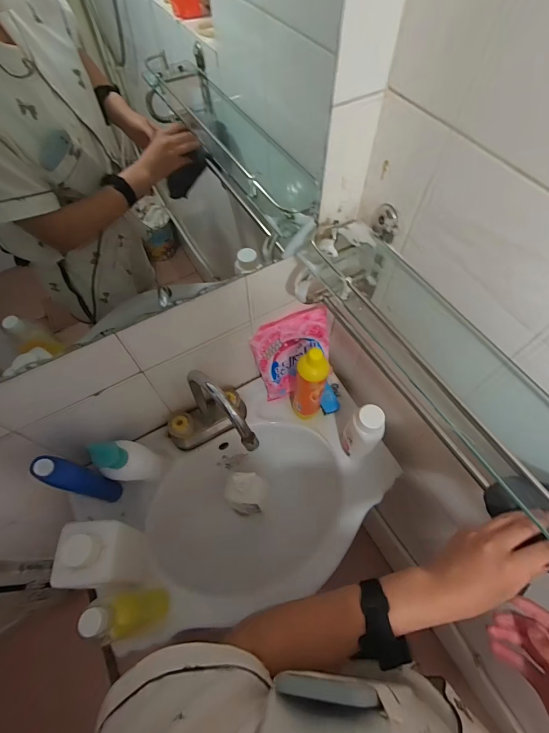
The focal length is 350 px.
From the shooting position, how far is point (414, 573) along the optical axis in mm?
385

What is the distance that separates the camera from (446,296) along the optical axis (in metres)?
0.468

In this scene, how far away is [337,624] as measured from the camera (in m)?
0.361

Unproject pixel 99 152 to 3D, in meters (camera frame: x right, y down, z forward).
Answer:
(-0.366, -0.447, 0.733)

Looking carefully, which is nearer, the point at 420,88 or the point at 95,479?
the point at 420,88

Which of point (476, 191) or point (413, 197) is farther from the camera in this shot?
point (413, 197)

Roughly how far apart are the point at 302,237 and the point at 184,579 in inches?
27.03

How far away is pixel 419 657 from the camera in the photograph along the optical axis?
0.535m

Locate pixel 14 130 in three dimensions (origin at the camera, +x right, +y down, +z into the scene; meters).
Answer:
(-0.437, -0.397, 0.589)

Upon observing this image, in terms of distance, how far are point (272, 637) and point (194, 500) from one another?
45.1 centimetres

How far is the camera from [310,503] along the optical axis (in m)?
0.852

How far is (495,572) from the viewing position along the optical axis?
0.340 m

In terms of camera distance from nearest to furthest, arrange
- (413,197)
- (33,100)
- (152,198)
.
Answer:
(413,197) < (33,100) < (152,198)

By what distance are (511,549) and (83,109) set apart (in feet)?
3.258

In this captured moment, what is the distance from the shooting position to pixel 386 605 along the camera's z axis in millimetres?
361

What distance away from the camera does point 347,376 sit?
0.868 m

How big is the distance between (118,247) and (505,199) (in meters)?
0.859

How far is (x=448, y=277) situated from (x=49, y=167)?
703mm

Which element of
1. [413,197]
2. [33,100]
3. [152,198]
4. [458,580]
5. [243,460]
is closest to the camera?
[458,580]

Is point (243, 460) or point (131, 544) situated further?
point (243, 460)

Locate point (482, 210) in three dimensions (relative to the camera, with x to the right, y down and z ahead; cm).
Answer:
(22.2, -16.5, 37.2)

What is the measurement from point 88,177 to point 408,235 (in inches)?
25.61

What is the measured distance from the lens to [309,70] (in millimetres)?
511
